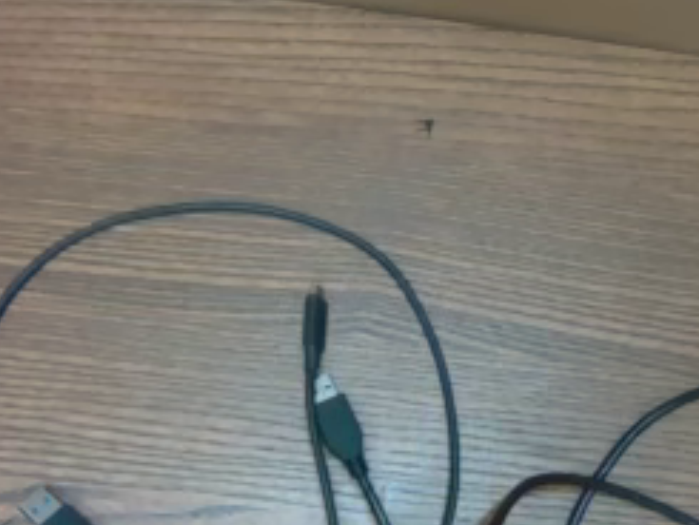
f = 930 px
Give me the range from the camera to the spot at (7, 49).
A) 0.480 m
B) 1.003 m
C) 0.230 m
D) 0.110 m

A)

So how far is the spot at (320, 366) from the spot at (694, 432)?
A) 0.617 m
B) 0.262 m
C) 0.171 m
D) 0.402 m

C)

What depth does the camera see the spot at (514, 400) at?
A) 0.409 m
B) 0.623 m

A)

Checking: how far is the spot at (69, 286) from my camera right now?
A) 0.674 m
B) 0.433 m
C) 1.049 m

B)

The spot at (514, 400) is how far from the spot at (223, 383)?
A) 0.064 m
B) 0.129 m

B)

